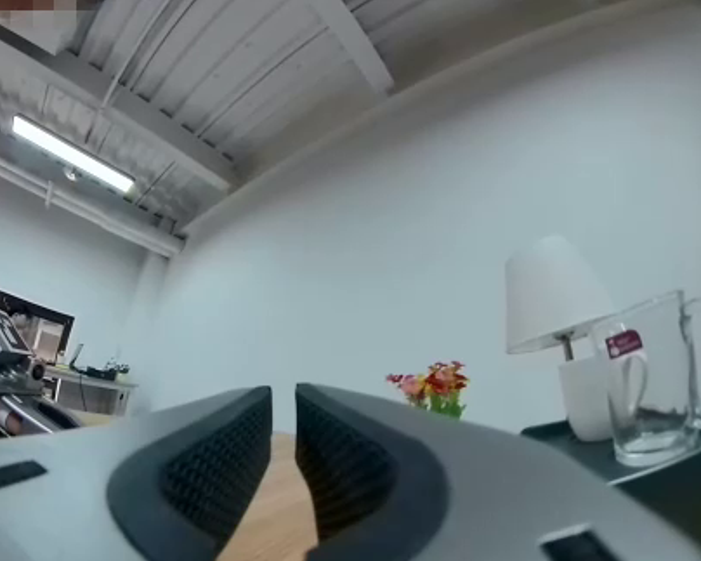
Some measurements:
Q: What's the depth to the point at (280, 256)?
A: The point at (280, 256) has a depth from the camera of 1.79 meters.
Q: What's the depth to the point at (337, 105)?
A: The point at (337, 105) lies at roughly 1.84 meters from the camera.
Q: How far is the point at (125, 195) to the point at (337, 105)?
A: Taking depth into account, the point at (125, 195) and the point at (337, 105) are 2.88 meters apart.
